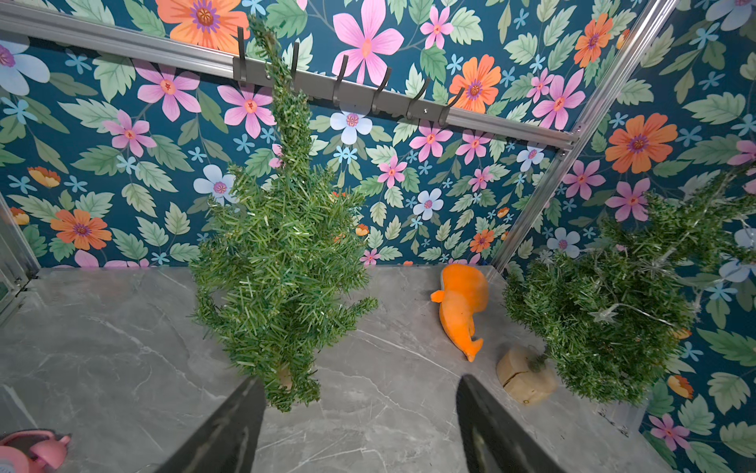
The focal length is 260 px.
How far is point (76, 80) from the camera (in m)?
0.391
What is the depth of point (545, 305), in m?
0.432
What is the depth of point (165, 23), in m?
0.384
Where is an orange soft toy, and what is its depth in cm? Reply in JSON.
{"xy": [463, 294], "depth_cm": 62.7}
